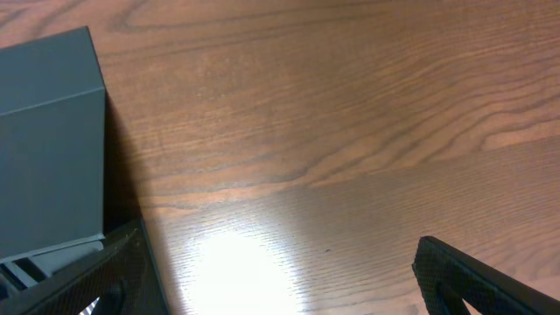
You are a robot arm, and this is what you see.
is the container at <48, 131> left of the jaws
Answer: yes
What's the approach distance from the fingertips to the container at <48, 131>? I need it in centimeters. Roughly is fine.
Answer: 24
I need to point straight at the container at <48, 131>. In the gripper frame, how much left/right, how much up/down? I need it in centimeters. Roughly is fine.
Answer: left by 27 and down by 4
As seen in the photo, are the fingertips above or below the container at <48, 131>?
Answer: below
